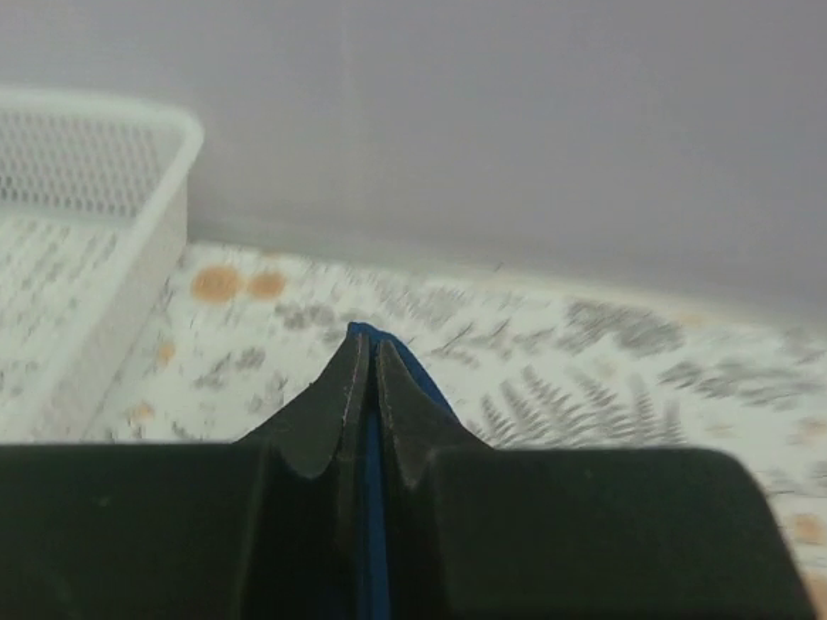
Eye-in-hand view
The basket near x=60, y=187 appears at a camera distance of 45.9 centimetres.
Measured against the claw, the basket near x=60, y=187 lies left.
